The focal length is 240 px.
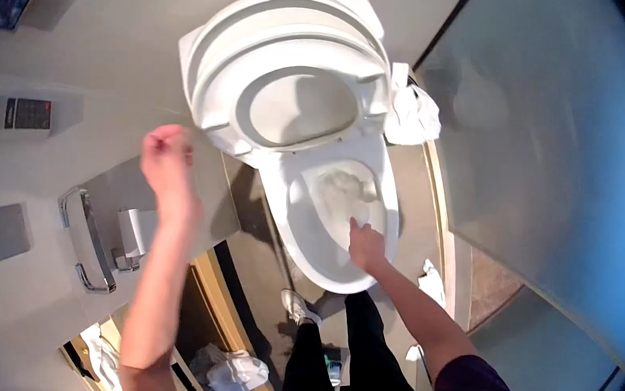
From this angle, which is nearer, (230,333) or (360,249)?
(360,249)

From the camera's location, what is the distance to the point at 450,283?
1.036m

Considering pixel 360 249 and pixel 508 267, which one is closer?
pixel 360 249

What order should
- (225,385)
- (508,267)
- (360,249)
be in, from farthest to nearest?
(225,385)
(508,267)
(360,249)

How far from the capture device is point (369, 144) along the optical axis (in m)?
0.639

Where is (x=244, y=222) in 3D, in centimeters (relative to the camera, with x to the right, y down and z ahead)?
(-41.0, 16.3, 142.8)

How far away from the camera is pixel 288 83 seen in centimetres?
37.8

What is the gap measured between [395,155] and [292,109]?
76.5cm

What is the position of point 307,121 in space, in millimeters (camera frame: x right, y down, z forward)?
(-10, -172, 551)

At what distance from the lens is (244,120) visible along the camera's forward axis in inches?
18.09

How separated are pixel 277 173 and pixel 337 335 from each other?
102.3 cm

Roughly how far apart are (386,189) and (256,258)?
0.754 meters

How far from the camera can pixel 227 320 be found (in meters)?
0.887

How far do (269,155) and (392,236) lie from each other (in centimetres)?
42.5

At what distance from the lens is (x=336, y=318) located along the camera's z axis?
1.274m

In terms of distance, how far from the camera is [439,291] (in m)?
1.048

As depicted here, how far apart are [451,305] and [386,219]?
80.9 centimetres

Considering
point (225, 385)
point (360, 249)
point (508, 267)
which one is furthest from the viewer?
point (225, 385)

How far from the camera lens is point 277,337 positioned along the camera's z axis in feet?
3.857

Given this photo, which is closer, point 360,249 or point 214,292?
point 360,249

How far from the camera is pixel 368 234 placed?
565 millimetres

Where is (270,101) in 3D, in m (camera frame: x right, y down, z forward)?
(-0.077, -0.174, 0.420)

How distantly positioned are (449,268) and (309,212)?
0.779 metres
